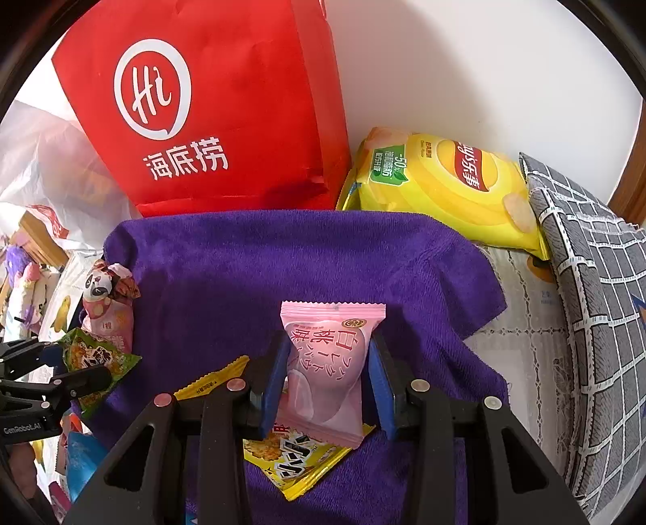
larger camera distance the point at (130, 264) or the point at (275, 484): the point at (130, 264)
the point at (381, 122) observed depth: 21.9 cm
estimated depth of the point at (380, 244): 16.6 cm
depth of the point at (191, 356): 15.6 cm
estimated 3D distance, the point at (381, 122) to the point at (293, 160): 14.0 cm
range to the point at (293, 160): 14.1 cm
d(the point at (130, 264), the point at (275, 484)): 26.0 cm
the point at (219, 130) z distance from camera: 12.7 cm
